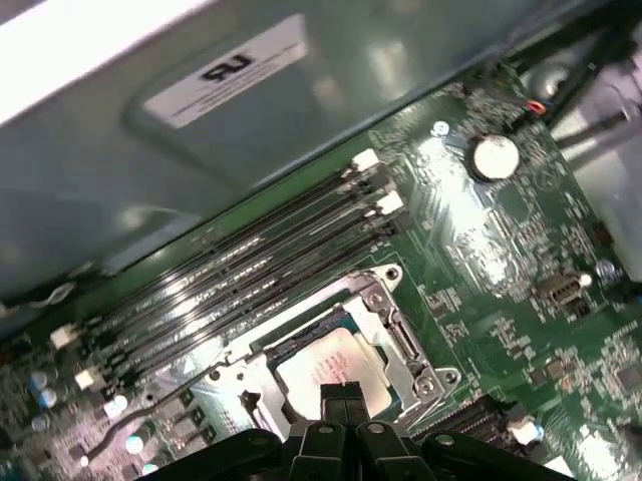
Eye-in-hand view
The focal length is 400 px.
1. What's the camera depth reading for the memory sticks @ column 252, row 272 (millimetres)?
181
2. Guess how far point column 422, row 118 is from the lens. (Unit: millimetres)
182
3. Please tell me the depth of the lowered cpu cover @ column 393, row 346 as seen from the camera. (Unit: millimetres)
178
